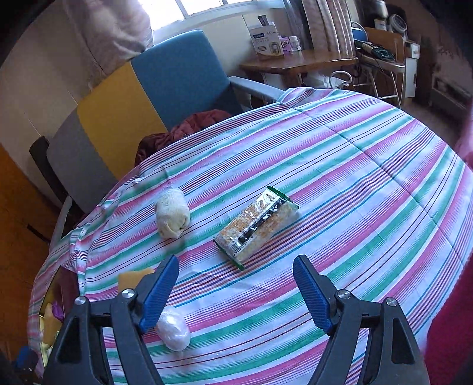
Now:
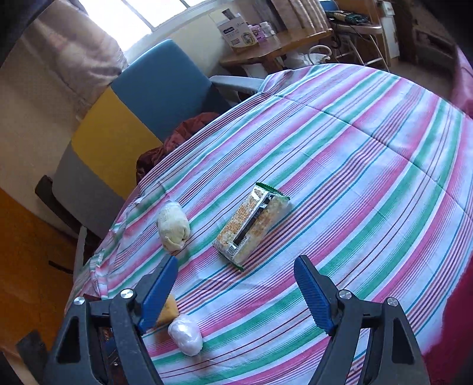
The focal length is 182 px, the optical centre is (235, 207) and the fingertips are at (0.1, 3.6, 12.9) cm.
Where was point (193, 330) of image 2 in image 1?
[183, 324]
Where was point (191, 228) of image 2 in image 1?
[191, 219]
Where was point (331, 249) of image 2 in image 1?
[332, 261]
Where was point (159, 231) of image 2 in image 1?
[156, 215]
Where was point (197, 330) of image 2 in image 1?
[185, 324]
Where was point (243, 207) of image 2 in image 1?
[252, 207]
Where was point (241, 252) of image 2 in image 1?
[245, 250]
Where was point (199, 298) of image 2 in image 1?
[190, 291]
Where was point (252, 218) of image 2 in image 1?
[261, 219]
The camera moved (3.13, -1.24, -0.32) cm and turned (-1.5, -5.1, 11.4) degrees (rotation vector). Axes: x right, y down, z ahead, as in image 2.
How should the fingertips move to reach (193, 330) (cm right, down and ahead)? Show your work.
In image 1: (183, 324)
Lens distortion: too large to triangulate
Depth ≈ 16.8 cm
Right of the camera ≈ -4.7 cm
Down from the camera ≈ 13.9 cm
Offset = (right, down, depth) - fingertips = (-4.7, 13.9, 16.8) - (0.1, 3.6, 12.9) = (-4.8, 10.3, 3.9) cm
Is that point where the fingertips would close? no
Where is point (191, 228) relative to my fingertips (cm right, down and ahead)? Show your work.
In image 1: (191, 219)
Lens distortion: small
Without the rotation = (191, 219) rotated by (1.5, 5.1, -11.4) degrees = (210, 221)
Parallax in x = 210 - 191 = 19 px
Pixels from centre = 210 - 235 = -25 px
Depth = (focal length · move right - pixels from centre · move ahead) / parallax = (182 · 3.13 - (-25) · (-0.32)) / 19 = (569.66 - 8) / 19 = 561.66 / 19 = 29.6 cm
Right of the camera ≈ -7.3 cm
Down from the camera ≈ 3.6 cm
Offset = (right, down, depth) - fingertips = (-7.3, 3.6, 29.6) - (0.1, 3.6, 12.9) = (-7.4, 0.0, 16.7) cm
Is that point where the fingertips would close? no
